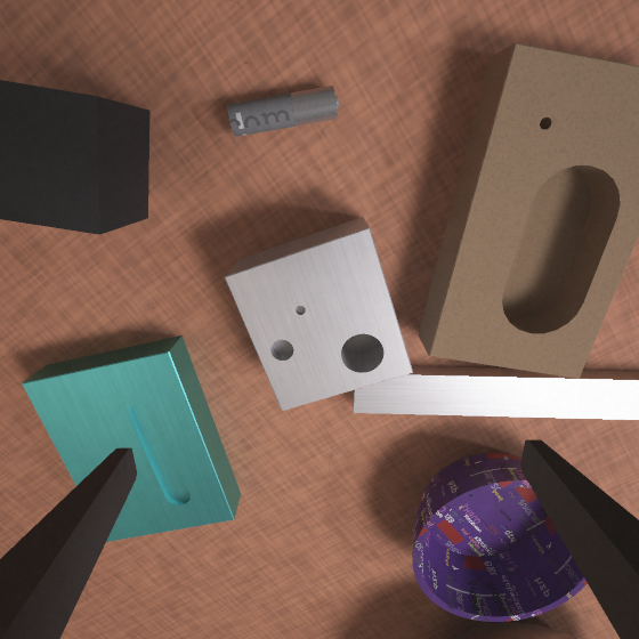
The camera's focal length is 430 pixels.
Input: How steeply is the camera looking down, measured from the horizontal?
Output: 70 degrees.
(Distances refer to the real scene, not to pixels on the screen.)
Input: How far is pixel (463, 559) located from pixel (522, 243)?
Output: 221 mm.
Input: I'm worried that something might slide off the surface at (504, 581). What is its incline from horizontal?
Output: 72 degrees.
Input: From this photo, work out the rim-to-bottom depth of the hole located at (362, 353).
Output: 22 mm.
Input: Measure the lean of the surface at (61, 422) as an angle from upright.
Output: 90 degrees.
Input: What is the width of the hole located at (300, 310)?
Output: 5 mm.
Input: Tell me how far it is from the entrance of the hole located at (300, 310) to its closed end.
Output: 3 mm.
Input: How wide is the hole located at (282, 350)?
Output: 11 mm.
